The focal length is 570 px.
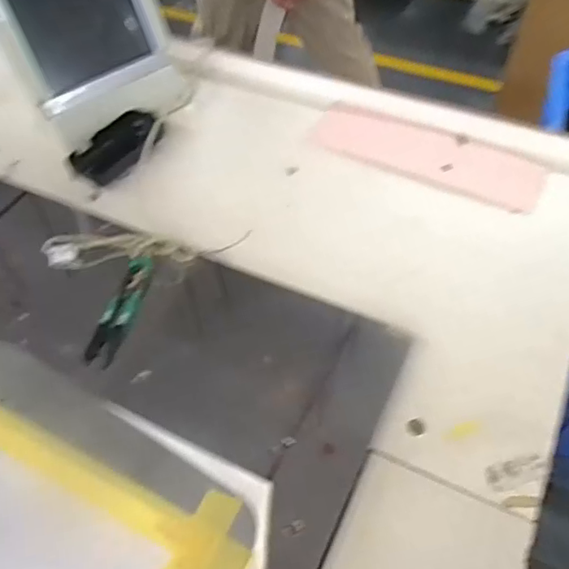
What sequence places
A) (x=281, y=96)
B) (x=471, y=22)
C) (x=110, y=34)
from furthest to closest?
(x=471, y=22) → (x=281, y=96) → (x=110, y=34)

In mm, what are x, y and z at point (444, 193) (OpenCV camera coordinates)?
(157, -89, 560)

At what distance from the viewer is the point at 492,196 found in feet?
1.814

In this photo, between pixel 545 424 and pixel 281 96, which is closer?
pixel 545 424

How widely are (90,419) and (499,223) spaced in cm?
39.2

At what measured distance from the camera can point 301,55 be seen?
4.657 ft

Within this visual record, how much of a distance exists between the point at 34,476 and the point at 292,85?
499 millimetres

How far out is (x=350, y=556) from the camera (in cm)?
35.4

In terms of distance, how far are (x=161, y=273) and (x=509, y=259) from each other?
0.305 m

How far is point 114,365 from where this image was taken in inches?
16.98

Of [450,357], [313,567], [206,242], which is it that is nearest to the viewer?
[313,567]

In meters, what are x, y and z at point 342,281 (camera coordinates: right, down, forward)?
(0.052, -0.003, 0.508)

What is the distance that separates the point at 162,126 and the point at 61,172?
114 millimetres

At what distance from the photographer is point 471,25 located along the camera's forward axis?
241.4 cm

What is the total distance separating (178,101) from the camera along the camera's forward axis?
0.647 metres

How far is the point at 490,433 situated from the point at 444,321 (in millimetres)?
104

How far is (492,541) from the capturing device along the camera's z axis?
0.362 meters

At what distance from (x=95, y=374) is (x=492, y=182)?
406 mm

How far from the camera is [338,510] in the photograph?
1.209 ft

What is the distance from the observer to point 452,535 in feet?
1.197

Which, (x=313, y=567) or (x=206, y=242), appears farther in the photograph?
(x=206, y=242)

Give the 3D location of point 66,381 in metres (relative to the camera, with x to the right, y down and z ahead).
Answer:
(-0.161, 0.072, 0.421)
